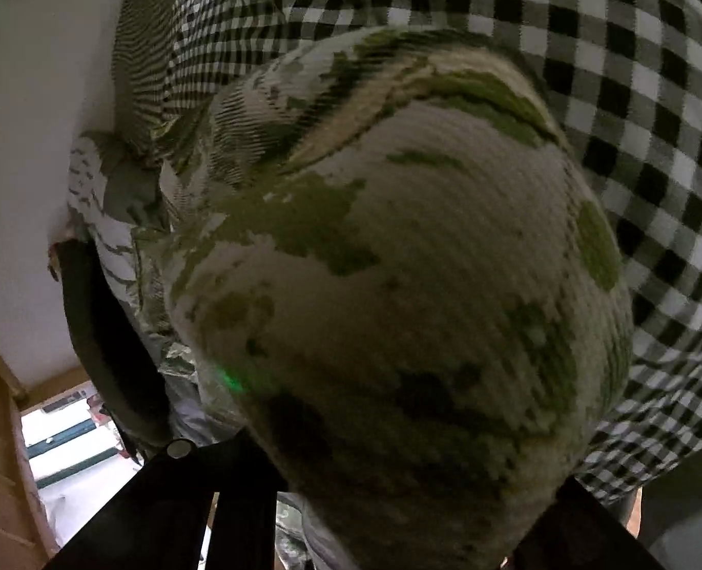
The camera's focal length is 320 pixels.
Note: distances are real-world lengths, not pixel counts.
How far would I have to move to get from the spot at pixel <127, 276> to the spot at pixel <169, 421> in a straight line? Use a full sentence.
From the spot at pixel <127, 276> to the spot at pixel <169, 421> it is 17.7 inches.
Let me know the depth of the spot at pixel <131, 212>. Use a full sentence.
In this image, the depth of the spot at pixel <131, 212> is roughly 15.9 inches.
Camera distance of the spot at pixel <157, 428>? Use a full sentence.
Along the camera's viewing axis, the spot at pixel <157, 428> is 24.7 inches out.
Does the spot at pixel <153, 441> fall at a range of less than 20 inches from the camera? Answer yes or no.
no
